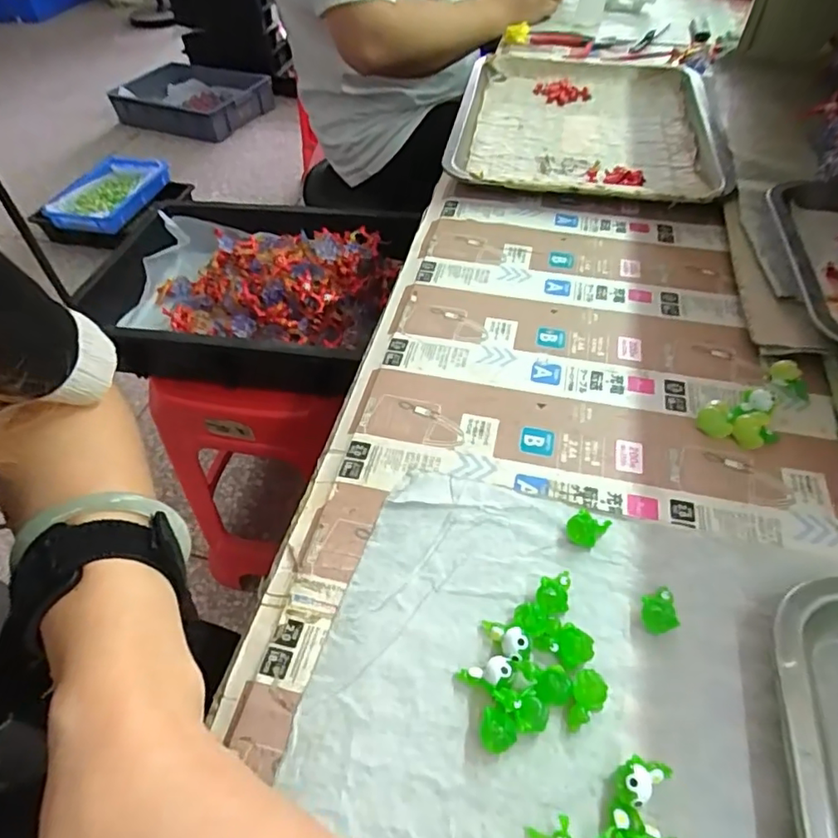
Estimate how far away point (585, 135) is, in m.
0.566
